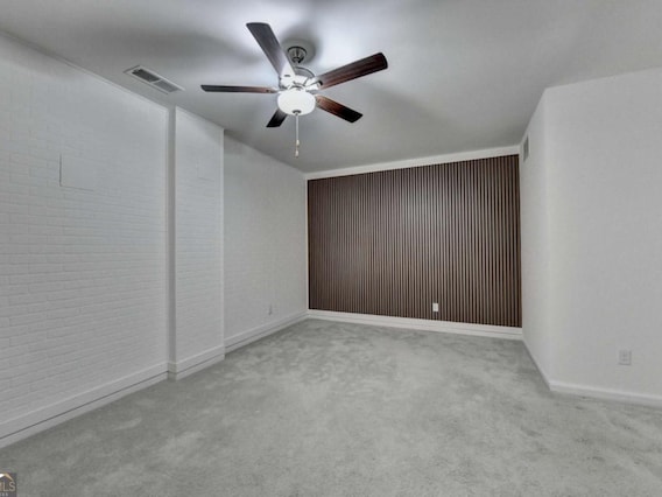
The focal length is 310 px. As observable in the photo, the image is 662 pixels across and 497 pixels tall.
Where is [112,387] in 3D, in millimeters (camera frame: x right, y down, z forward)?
(-1883, 1195, 2534)

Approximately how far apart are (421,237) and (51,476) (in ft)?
15.6

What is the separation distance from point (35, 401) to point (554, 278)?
4.28 m

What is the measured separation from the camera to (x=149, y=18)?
1817 mm

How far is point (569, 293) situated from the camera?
112 inches

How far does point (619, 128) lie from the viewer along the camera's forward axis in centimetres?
270

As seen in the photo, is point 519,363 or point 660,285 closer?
point 660,285

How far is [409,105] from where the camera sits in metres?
3.07

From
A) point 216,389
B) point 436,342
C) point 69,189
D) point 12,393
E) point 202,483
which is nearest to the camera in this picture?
point 202,483

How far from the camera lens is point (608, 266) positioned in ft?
8.91

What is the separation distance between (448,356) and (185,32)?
3.99 meters

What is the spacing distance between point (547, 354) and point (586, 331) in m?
0.39

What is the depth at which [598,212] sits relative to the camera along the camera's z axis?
2.74 meters

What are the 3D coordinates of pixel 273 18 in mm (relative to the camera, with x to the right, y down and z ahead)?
(-357, -1402, 1843)

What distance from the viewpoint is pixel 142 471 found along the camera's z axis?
172 cm

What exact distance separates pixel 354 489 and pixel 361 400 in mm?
979

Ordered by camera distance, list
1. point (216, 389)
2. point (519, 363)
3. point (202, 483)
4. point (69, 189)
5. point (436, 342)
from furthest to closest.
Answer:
point (436, 342), point (519, 363), point (216, 389), point (69, 189), point (202, 483)

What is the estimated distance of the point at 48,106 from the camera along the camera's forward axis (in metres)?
2.19

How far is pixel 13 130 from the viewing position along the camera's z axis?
2.00 metres

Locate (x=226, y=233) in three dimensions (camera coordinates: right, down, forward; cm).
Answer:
(-137, -19, 392)

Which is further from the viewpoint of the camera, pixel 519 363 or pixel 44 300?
pixel 519 363

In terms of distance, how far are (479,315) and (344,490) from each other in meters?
3.69

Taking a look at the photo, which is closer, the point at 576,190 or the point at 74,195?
the point at 74,195
